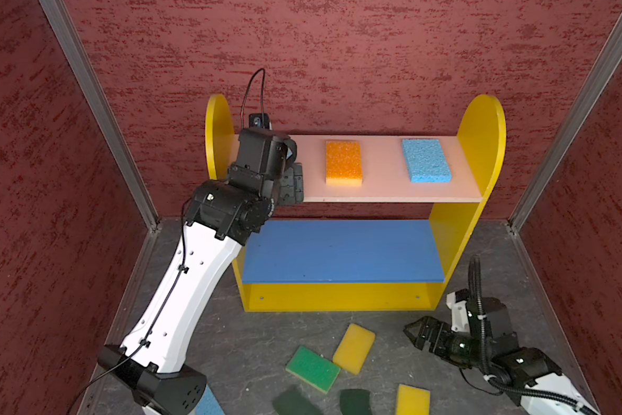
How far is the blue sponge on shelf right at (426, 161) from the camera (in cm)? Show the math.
Physical span: about 8.3 cm
Endpoints: (405, 161), (447, 161)
Apparent span = 447 - 405 = 42 px
Focal length: about 380 px
Distance = focal length * physical span / apparent span = 380 * 8.3 / 42 = 75.1 cm
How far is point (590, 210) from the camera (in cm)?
94.6
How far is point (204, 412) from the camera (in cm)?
84.6
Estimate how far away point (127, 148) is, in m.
1.070
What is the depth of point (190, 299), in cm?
45.8
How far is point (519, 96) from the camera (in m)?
0.942
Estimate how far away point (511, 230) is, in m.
1.256
